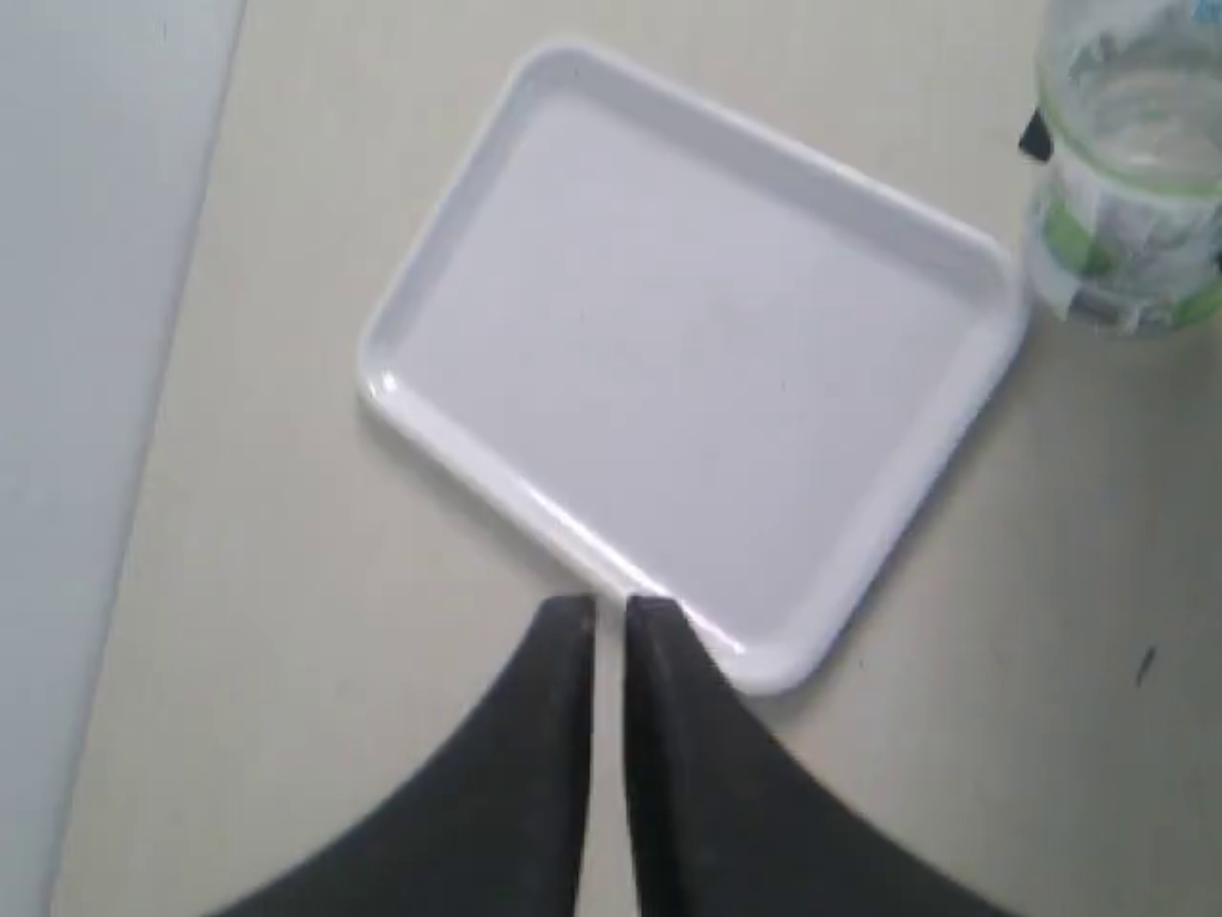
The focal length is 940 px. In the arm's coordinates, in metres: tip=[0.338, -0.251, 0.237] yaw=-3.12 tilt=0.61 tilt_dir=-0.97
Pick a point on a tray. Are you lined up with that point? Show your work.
Tray: pixel (686, 344)
Where the gripper would land if lowered straight down: (857, 591)
Offset right in the image ≈ -0.069 m
Offset up in the image ≈ 0.103 m
Image right, in the arm's axes = (cos(yaw), sin(yaw)) = (cos(-3.12), sin(-3.12)) = (-1.000, -0.022)
Image up, in the arm's axes = (-sin(yaw), cos(yaw)) = (0.022, -1.000)
Move = offset right × image right + offset up × image up = -0.069 × (-1.000, -0.022) + 0.103 × (0.022, -1.000) = (0.071, -0.101) m
Goal = tip + move = (0.338, -0.251) + (0.071, -0.101) = (0.409, -0.352) m
Distance to move = √(0.071² + (-0.101)²) = 0.123 m
Lined up (within 0.02 m)? 0.123 ≥ 0.02, so no
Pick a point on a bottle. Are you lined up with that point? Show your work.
Bottle: pixel (1133, 180)
Where the gripper would land if lowered straight down: (857, 591)
Offset right in the image ≈ 0.082 m
Offset up in the image ≈ 0.106 m
Image right, in the arm's axes = (cos(yaw), sin(yaw)) = (cos(-3.12), sin(-3.12)) = (-1.000, -0.022)
Image up, in the arm's axes = (-sin(yaw), cos(yaw)) = (0.022, -1.000)
Move = offset right × image right + offset up × image up = 0.082 × (-1.000, -0.022) + 0.106 × (0.022, -1.000) = (-0.080, -0.108) m
Goal = tip + move = (0.338, -0.251) + (-0.080, -0.108) = (0.258, -0.359) m
Distance to move = √((-0.080)² + (-0.108)²) = 0.134 m
Lined up (within 0.02 m)? 0.134 ≥ 0.02, so no
